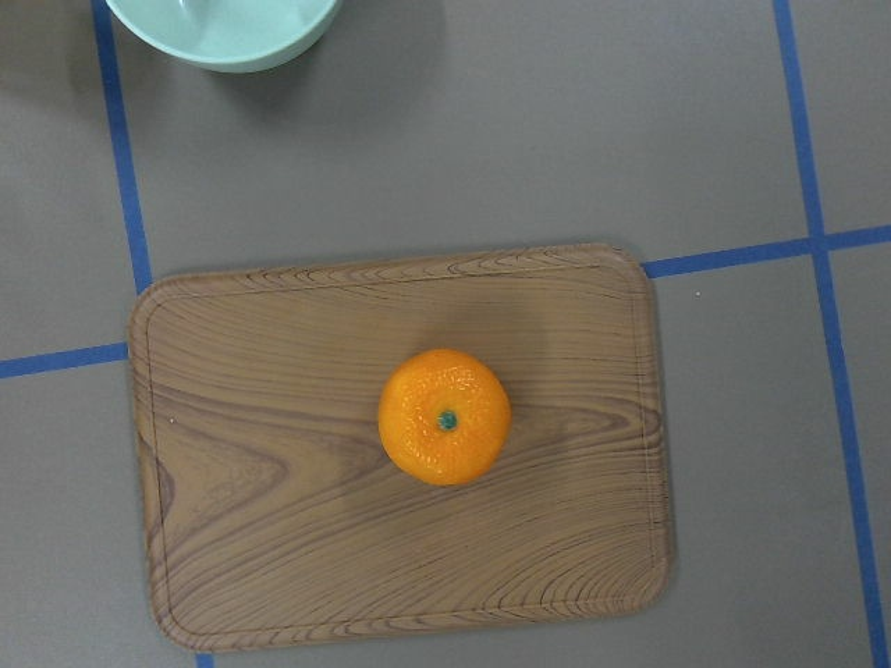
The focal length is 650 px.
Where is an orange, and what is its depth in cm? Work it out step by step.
Position in the image: (443, 409)
Opposite edges: (413, 475), (473, 357)
Size in the image = sqrt((473 - 413)^2 + (475 - 357)^2) = 132 px
Actual size ≈ 6.7 cm
Depth = focal length * actual size / size in the image = 650 * 6.7 / 132 = 33.0 cm
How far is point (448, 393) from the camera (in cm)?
32.0
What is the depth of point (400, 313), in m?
0.371
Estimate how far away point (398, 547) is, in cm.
37.3
